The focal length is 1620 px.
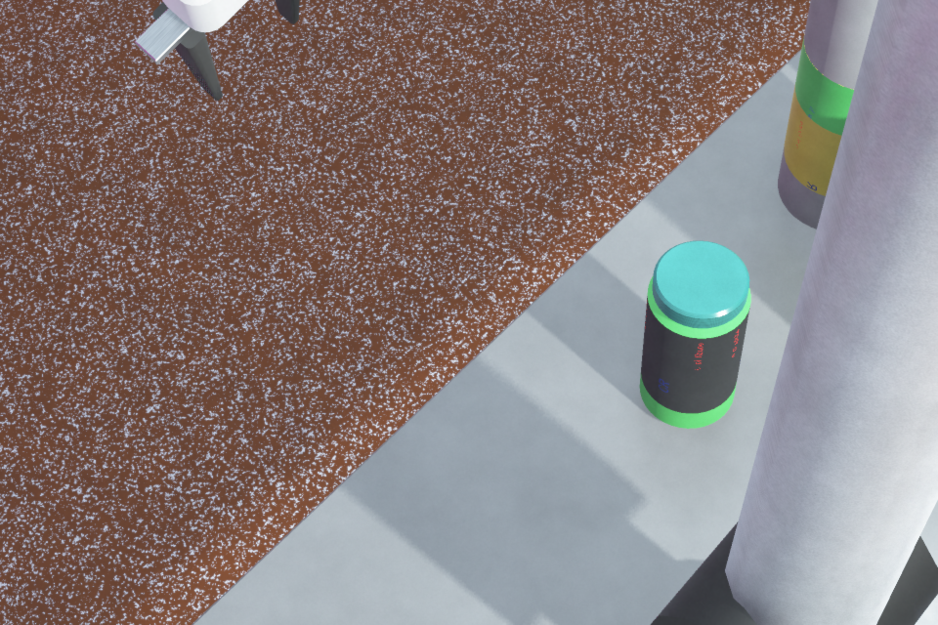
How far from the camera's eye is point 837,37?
1048 millimetres

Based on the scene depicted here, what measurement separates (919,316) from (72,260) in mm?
1980

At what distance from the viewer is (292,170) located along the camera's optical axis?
8.106 feet

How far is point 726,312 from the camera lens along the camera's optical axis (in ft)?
3.283

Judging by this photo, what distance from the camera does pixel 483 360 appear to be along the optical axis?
115.0 centimetres

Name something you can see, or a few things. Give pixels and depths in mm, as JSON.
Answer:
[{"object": "jar", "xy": [694, 333], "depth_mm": 1013}]

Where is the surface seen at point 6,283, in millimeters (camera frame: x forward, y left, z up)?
(2373, 677, 42)

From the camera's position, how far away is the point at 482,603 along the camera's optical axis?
1.046m

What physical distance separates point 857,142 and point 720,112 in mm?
2006

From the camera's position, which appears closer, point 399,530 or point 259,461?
point 399,530

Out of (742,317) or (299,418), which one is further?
(299,418)

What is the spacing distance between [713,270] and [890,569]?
314mm

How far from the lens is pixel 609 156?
8.070ft

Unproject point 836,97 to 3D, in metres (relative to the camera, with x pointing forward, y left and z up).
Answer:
(1.087, -0.247, 0.144)

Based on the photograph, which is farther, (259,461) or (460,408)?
(259,461)

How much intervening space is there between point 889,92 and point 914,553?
412 millimetres

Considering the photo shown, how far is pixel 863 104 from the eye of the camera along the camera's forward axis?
0.516 m

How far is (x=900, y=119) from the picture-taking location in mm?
495
